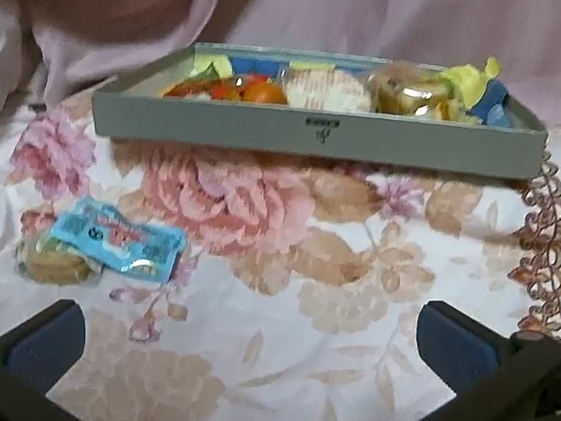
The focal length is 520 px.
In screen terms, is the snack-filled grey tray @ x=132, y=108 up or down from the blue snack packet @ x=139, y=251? Up.
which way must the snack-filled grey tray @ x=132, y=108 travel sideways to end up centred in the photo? Right.
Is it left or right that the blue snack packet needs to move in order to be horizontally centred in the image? Right.
